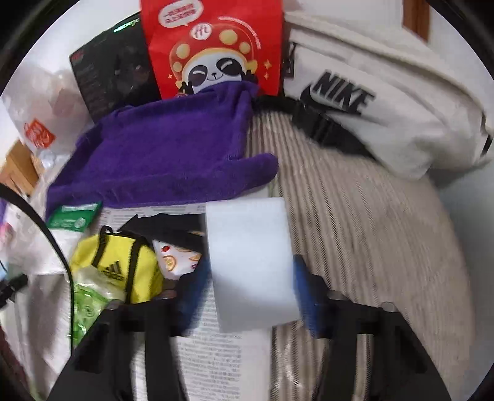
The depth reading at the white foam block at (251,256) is 0.109 metres.
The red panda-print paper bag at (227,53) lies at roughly 0.227 metres from the camera.
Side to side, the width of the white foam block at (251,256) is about 0.049 metres.
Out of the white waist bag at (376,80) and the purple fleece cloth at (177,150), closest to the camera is the white waist bag.
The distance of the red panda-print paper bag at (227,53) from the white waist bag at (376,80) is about 0.225 metres.
